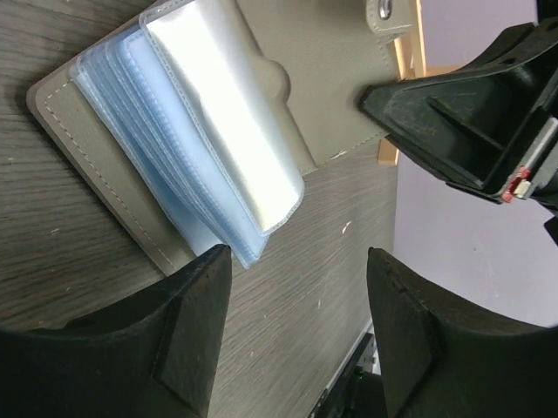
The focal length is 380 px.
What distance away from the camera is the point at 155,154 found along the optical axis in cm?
12.7

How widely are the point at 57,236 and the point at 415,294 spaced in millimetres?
104

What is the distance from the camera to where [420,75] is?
488mm

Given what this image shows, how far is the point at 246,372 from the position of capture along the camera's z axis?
0.223m

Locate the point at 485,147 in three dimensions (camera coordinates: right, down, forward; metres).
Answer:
(0.110, -0.033, 0.194)

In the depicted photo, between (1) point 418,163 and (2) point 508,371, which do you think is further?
(1) point 418,163

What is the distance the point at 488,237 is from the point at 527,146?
48.4cm

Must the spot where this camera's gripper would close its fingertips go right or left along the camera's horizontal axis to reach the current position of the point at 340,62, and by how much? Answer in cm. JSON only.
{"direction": "right", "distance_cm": 2.1}

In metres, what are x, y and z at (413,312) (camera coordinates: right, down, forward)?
(0.031, 0.024, 0.084)

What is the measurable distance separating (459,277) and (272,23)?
0.605 meters

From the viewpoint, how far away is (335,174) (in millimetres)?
337

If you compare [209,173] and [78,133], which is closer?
[78,133]

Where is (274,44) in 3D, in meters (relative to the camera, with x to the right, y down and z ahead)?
(-0.002, -0.072, 0.165)

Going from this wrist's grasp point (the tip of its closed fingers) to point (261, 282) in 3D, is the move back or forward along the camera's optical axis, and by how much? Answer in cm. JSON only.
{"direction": "forward", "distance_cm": 8.3}

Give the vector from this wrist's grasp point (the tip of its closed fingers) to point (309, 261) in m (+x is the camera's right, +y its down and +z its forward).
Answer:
(0.017, 0.023, 0.150)

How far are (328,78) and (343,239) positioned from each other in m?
0.222

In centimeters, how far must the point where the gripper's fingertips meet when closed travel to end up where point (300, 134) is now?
6.7

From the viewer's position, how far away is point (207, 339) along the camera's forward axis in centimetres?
11.4

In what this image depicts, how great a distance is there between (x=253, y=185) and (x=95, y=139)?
0.195 feet

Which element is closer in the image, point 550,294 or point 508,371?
point 508,371

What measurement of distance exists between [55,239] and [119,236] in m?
0.023

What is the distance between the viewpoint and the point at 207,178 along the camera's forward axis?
13.8 cm

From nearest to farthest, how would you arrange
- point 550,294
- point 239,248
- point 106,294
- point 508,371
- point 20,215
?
point 508,371 → point 20,215 → point 106,294 → point 239,248 → point 550,294

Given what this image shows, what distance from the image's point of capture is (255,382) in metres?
0.234

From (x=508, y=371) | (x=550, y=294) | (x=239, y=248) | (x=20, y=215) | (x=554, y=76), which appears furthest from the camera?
(x=550, y=294)

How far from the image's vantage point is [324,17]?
6.39 inches

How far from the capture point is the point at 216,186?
0.141 meters
